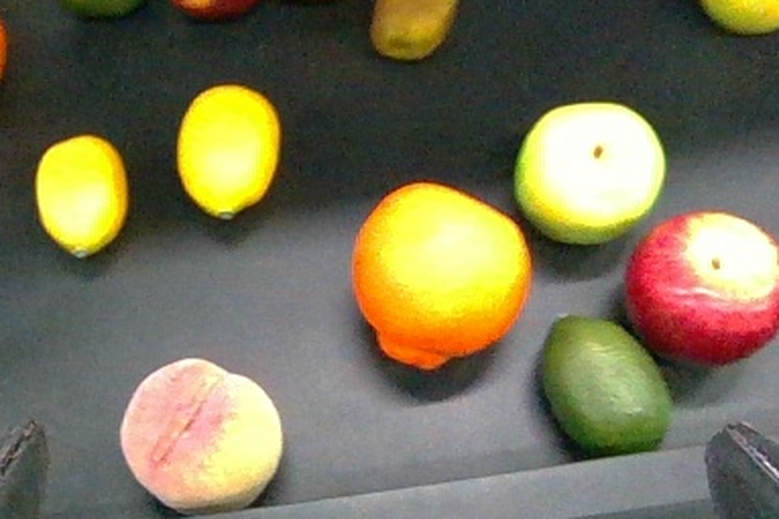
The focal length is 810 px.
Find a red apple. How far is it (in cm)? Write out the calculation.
Location: (708, 279)
Endpoints: (709, 212), (709, 363)
Apparent span = 363 - 212 = 151 px
True span ≈ 8.2 cm
Distance = focal length × true span / apparent span = 810 × 8.2 / 151 = 44.0 cm
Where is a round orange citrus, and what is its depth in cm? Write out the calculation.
Location: (442, 261)
Endpoints: (356, 301), (524, 237)
Apparent span = √((524 - 356)² + (301 - 237)²) = 180 px
True span ≈ 9.6 cm
Distance = focal length × true span / apparent span = 810 × 9.6 / 180 = 43.2 cm
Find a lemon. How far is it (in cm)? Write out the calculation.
Location: (230, 137)
Endpoints: (228, 84), (228, 218)
Apparent span = 218 - 84 = 134 px
True span ≈ 8.7 cm
Distance = focal length × true span / apparent span = 810 × 8.7 / 134 = 52.6 cm
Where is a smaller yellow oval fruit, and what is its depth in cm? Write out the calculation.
Location: (82, 184)
Endpoints: (81, 135), (81, 255)
Apparent span = 255 - 135 = 120 px
True span ≈ 8.0 cm
Distance = focal length × true span / apparent span = 810 × 8.0 / 120 = 54.0 cm
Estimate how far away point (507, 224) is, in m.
0.436
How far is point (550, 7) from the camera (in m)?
0.604
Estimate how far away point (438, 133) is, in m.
0.554
